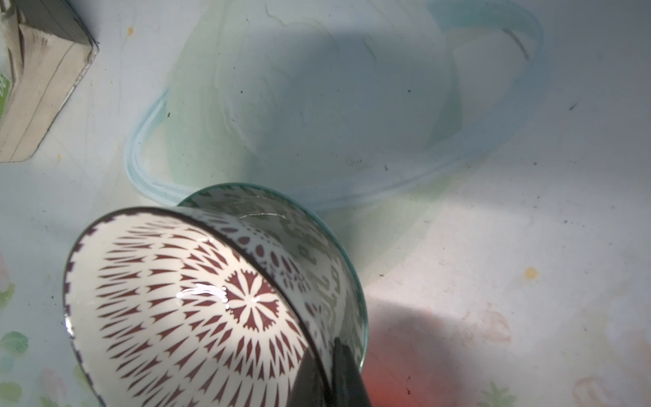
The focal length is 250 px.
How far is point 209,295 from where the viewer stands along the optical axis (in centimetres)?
12.8

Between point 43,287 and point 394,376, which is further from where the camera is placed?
point 43,287

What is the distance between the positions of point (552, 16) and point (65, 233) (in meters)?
0.385

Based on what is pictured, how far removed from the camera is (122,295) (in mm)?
109

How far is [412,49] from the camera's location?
14.3cm

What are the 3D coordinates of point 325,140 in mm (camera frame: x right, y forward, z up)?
(0, 161, 36)

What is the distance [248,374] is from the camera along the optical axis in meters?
0.119

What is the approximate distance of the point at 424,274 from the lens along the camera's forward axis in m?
0.155

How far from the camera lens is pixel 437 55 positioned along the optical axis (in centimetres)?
14.0

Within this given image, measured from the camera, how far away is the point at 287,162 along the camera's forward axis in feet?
0.558

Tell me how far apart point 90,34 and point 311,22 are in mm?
175

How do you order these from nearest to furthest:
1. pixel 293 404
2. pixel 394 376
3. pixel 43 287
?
pixel 293 404 → pixel 394 376 → pixel 43 287

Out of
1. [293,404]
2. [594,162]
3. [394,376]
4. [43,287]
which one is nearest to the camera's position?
[293,404]

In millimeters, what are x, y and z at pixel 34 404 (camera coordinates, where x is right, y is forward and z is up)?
(-340, 283, -217)

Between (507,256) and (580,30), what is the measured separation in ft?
0.352

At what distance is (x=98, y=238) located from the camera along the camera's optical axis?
0.092 meters

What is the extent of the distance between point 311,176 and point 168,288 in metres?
0.098

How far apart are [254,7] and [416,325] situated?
0.213m

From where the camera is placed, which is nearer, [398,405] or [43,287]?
[398,405]

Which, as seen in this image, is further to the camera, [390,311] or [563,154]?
[390,311]

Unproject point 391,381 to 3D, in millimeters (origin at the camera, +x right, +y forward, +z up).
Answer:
(44, 169, -112)

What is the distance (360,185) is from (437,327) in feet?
0.310

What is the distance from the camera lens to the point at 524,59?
0.131m
